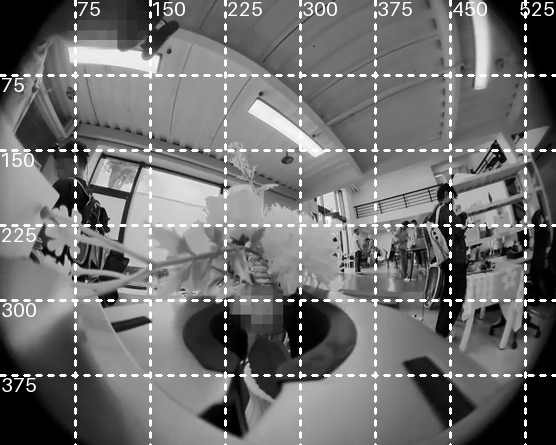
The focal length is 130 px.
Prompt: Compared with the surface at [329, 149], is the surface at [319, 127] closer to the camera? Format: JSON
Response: {"estimate": true}

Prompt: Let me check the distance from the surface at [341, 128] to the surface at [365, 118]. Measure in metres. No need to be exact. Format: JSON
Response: {"estimate_m": 0.4}

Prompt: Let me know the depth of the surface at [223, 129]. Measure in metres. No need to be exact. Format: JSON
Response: {"estimate_m": 1.7}

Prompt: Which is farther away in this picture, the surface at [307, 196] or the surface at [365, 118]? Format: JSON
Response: {"estimate": "surface at [307, 196]"}

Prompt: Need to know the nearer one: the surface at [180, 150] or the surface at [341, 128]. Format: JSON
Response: {"estimate": "surface at [341, 128]"}

